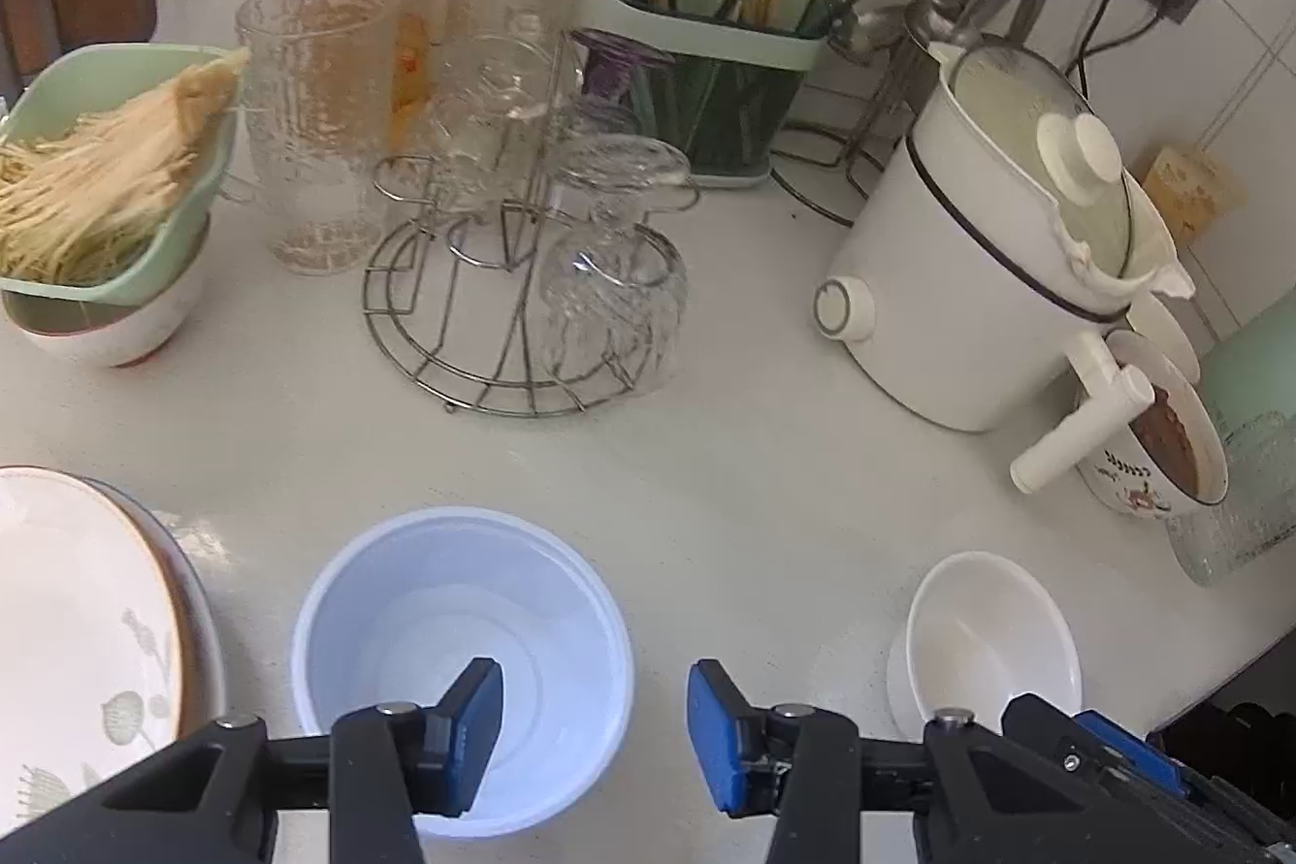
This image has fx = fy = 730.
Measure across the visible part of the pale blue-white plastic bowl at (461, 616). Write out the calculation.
Actual size ≈ 12.1 cm
Edge pixels: (342, 550), (596, 783)
Size in the image = √((596 − 342)² + (783 − 550)²) = 345 px
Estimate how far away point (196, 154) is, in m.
0.229
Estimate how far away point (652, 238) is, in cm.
30.8
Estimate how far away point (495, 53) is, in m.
0.317
